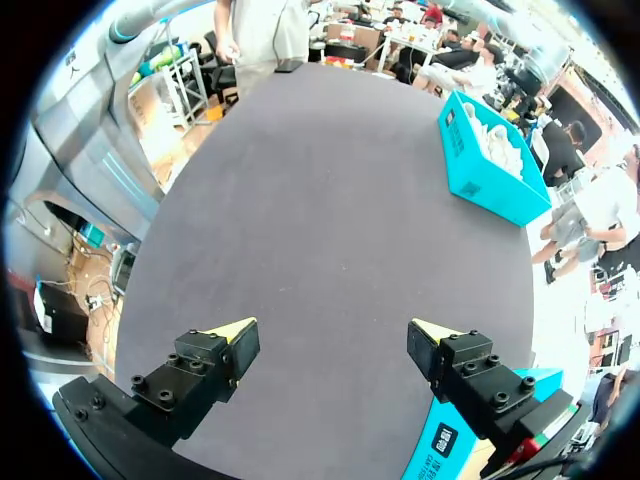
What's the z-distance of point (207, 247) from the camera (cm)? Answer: It's about 33.3 centimeters away.
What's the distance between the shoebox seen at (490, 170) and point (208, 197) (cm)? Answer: Roughly 59.5 centimeters in a straight line.
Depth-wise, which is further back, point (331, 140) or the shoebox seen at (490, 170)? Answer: That's point (331, 140).
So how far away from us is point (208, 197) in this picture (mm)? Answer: Estimated at 370 millimeters.
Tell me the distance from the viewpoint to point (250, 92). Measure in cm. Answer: Roughly 52.7 centimeters.
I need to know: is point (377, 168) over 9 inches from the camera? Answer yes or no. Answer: Yes.
